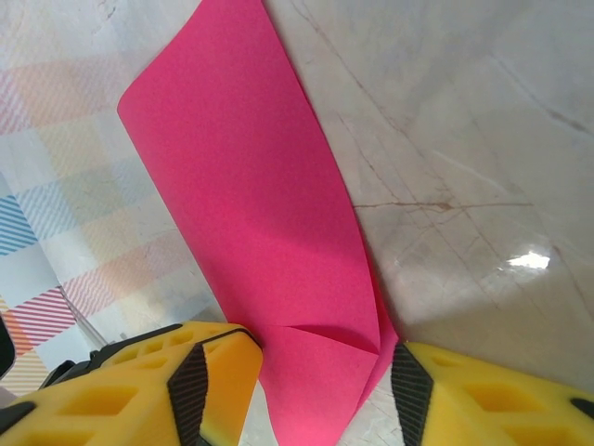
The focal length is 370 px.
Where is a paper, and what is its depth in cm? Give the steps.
Location: (219, 120)
Endpoints: (178, 34), (359, 405)
Size in pixels = sqrt((359 - 178)**2 + (405 - 34)**2) = 413 px
Actual size ~ 12.5 cm
Distance = focal length * actual size / size in pixels = 370 * 12.5 / 413 = 11.2 cm
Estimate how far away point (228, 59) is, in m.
0.092
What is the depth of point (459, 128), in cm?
6.1
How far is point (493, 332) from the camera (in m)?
0.073
